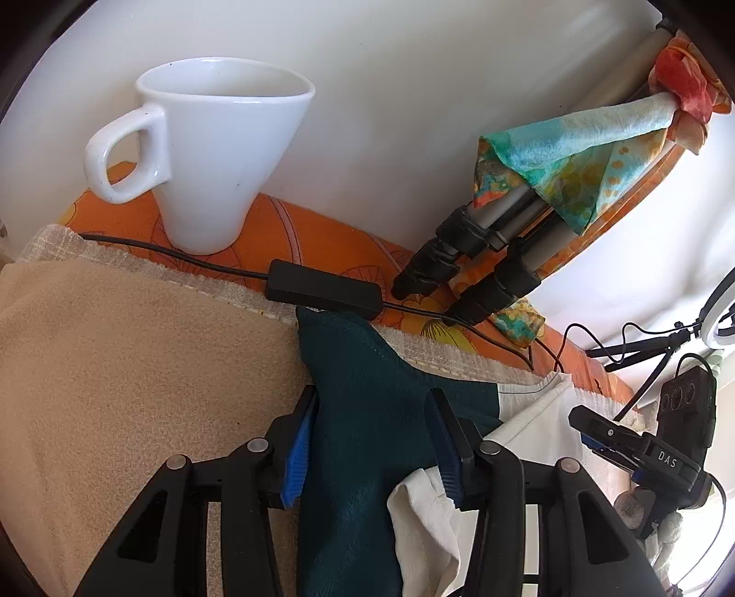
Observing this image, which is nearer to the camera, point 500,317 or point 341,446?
point 341,446

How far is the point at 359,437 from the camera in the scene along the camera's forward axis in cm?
10.9

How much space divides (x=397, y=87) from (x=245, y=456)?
18.8 centimetres

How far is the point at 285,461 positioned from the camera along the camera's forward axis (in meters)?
0.072

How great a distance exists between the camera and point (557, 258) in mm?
161

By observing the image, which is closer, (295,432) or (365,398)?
(295,432)

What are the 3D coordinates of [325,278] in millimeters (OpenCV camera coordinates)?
(-26, -22, 161)

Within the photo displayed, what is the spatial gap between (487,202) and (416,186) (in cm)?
7.1

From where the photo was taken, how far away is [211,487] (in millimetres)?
61

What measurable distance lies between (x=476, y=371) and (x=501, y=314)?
74 mm

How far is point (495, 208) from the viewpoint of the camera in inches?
5.05

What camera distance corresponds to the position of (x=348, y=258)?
0.636 feet

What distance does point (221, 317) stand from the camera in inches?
4.66

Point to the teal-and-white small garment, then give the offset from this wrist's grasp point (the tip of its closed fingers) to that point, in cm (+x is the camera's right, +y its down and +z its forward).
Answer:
[363,413], offset (-0.3, 0.6, -1.7)

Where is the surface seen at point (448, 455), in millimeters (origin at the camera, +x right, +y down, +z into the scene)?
(25, 45, 81)

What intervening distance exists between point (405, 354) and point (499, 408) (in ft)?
0.255

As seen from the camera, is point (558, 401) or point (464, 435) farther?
point (558, 401)

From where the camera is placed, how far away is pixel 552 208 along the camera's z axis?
120 millimetres
